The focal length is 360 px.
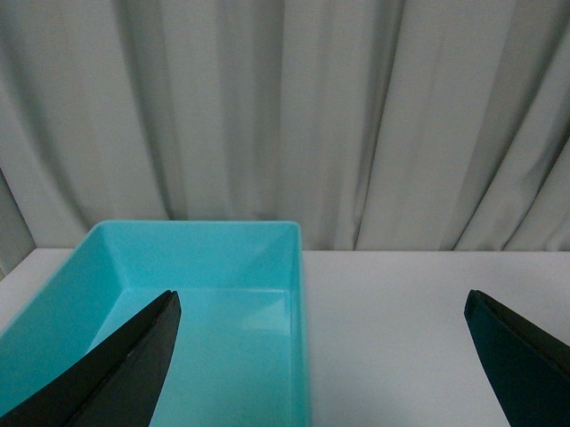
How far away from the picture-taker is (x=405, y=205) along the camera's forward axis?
497mm

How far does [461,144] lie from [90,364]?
1.542 feet

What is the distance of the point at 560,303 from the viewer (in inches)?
18.32

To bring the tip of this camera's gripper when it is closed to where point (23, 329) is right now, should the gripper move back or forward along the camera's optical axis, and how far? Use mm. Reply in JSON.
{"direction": "forward", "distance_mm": 201}

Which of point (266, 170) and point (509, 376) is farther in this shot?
point (266, 170)

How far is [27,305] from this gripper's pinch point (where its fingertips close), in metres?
0.320

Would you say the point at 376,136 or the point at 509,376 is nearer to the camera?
the point at 509,376

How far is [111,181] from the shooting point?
1.548ft

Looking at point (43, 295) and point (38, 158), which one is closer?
point (43, 295)

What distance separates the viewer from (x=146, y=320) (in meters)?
0.084

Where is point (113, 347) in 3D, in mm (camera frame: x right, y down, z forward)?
(-36, 27, 75)

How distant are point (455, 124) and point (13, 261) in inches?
24.83

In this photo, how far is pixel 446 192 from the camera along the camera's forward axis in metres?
0.486

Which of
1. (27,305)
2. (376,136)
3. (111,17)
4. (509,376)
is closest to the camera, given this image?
(509,376)

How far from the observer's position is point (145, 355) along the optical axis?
8.0 centimetres

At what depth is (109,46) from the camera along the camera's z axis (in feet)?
1.231

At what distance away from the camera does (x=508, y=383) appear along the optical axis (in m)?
0.085

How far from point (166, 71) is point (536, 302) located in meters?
0.551

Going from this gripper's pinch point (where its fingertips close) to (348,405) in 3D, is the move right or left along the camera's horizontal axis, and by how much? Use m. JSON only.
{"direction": "right", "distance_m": 0.053}

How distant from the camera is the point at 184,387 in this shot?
352 mm

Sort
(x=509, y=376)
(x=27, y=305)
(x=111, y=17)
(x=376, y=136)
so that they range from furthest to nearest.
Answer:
(x=376, y=136)
(x=111, y=17)
(x=27, y=305)
(x=509, y=376)

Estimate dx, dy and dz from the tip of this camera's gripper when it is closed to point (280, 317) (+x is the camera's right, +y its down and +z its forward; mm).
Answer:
(-14, 99, 331)

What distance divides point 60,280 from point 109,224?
0.090 meters

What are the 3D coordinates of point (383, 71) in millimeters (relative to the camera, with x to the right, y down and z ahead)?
(113, -168, 405)

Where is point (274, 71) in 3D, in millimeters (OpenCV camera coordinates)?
(-11, -167, 403)

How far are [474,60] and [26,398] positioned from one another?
1.776ft

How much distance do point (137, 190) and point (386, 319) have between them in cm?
36.5
